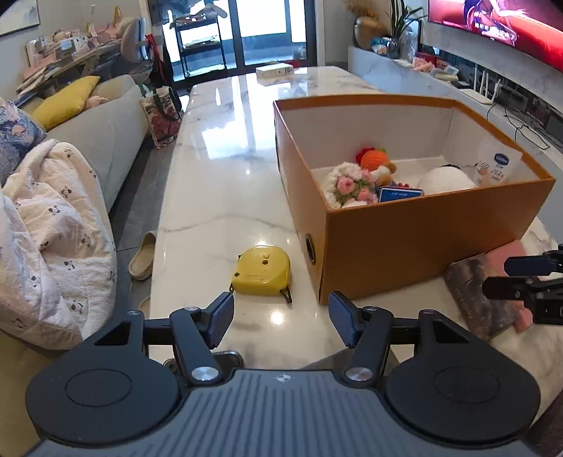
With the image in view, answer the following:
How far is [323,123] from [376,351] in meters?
0.309

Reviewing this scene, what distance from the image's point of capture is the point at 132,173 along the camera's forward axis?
119.3 centimetres

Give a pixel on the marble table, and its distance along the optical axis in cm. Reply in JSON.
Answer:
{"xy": [225, 196], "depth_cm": 35.5}

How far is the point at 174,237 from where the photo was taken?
12.19 inches

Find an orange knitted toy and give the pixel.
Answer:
(373, 159)

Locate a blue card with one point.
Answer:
(400, 194)

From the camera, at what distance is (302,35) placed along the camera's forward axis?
7.570 feet

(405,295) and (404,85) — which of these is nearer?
(405,295)

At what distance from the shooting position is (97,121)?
81.8 centimetres

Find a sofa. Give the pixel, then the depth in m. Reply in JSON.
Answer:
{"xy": [105, 129], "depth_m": 0.822}

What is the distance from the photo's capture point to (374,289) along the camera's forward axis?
226 mm

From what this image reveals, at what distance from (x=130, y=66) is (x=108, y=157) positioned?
1177 mm

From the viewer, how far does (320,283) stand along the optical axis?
206 mm

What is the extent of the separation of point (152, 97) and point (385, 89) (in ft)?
5.669

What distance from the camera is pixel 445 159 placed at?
14.98 inches

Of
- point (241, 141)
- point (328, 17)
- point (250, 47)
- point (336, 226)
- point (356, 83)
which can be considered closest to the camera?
point (336, 226)

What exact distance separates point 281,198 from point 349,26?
2.798 metres

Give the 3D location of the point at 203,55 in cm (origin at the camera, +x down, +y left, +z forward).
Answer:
(-183.8, 81.5, 214.5)

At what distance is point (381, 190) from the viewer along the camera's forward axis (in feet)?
0.790

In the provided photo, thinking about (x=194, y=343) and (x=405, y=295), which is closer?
(x=194, y=343)

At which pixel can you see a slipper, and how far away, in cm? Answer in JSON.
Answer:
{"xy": [142, 254], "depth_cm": 78.2}

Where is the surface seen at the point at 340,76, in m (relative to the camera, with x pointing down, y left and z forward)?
(-0.550, -0.198, 0.775)

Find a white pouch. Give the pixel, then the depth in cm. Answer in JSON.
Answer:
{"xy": [496, 165], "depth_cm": 23.1}
